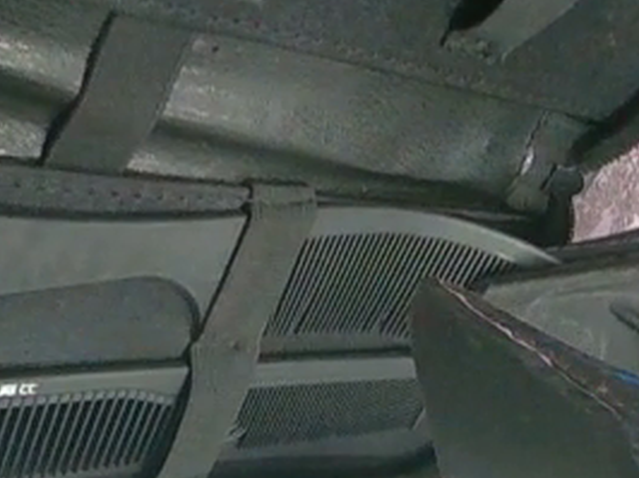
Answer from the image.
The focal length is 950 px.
> How much is the distance from the long black comb at (27,443) to the spot at (142,409)? No need to be exact.
Roughly 3 centimeters
> Who's closer to the camera, the spot at (443,159) or the spot at (224,128)?
The spot at (224,128)
> How far is the spot at (142,407) from where the picture was taken? No need to be exact.
Roughly 20 centimeters
> Find the depth of the long black comb at (27,443). No need to be exact.
Roughly 19 centimeters
> Tell me the distance from the viewpoint to the spot at (551,222). No need to be exact.
Roughly 28 centimeters
> Please verify whether the lens is less than 40 centimeters from the spot at (142,409).
Yes
